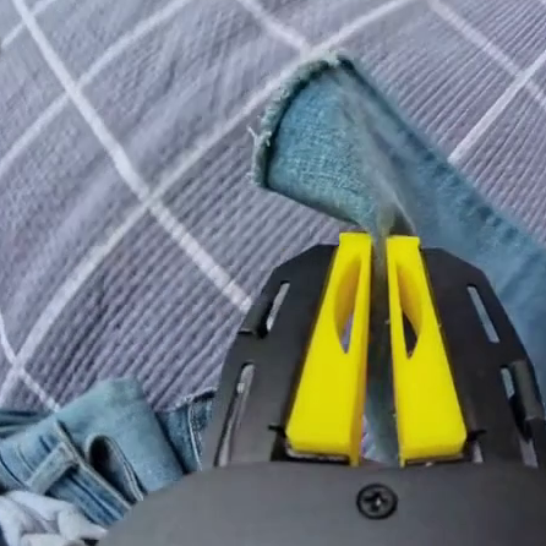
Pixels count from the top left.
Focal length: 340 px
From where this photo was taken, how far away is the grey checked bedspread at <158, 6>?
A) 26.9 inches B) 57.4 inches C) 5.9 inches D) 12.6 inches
D
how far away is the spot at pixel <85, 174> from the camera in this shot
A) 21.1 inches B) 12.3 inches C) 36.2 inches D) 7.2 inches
B
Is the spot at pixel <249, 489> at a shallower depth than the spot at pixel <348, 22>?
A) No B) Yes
B
